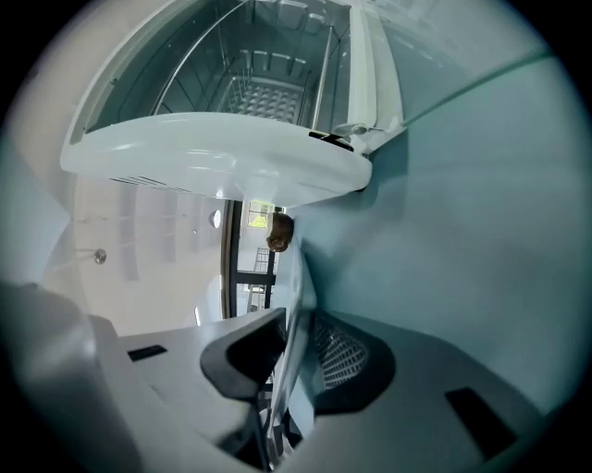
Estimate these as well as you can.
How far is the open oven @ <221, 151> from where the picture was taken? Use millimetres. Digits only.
71
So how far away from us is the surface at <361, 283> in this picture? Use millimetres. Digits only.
104
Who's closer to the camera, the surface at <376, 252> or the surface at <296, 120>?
surface at <376, 252>
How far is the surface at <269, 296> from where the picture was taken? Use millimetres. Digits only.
707
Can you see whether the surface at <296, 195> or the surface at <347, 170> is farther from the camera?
surface at <296, 195>
